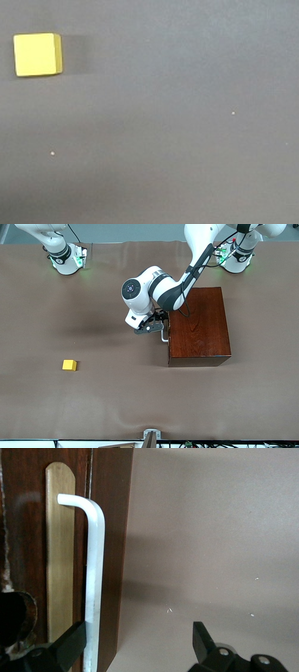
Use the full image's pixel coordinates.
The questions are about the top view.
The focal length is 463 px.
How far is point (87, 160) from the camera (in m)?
0.619
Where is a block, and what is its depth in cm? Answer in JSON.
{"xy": [36, 54], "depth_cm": 55.8}
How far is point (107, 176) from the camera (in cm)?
62.0
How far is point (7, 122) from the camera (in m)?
0.617
